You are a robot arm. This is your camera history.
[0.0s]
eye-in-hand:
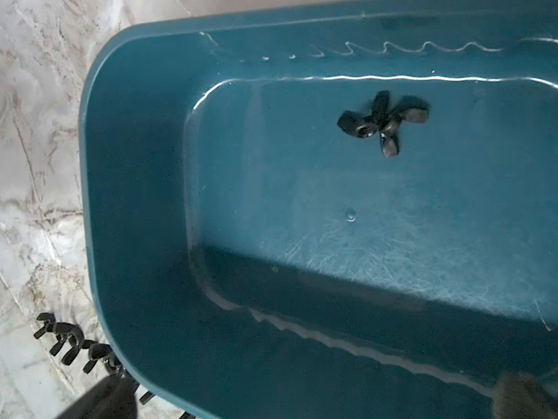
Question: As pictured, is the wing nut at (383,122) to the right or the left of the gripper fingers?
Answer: Right

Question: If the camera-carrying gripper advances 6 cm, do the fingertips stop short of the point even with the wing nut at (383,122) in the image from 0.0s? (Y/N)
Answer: Y

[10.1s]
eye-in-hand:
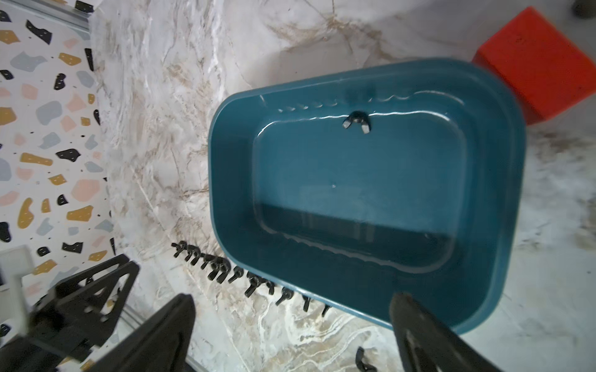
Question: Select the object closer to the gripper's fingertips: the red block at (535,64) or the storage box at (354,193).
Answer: The storage box

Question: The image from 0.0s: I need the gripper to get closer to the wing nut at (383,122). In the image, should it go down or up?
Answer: Up

